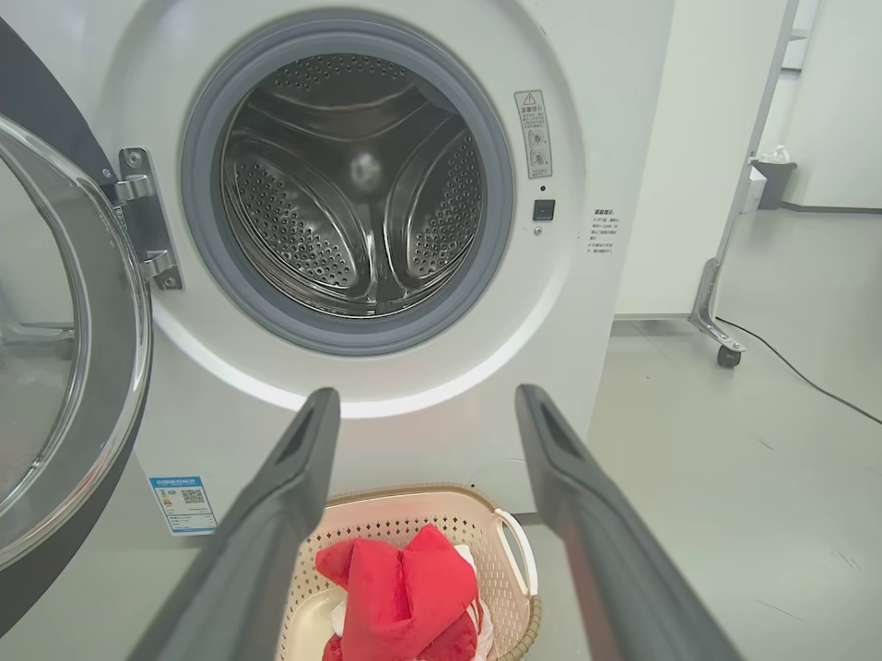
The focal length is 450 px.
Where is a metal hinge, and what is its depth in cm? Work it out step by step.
Position in the image: (138, 201)
Edge pixels: (124, 150), (160, 289)
Size in pixels = √((160 − 124)² + (289 − 150)²) = 144 px
Real size ≈ 13.5 cm
Distance from the camera = focal length × real size ÷ size in pixels = 450 × 13.5 ÷ 144 = 42.2 cm
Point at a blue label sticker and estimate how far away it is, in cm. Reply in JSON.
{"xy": [180, 491], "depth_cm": 58.3}
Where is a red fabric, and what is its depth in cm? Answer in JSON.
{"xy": [408, 585], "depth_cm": 44.8}
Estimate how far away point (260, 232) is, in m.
0.48
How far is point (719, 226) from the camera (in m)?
1.11
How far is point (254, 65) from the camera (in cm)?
38.5
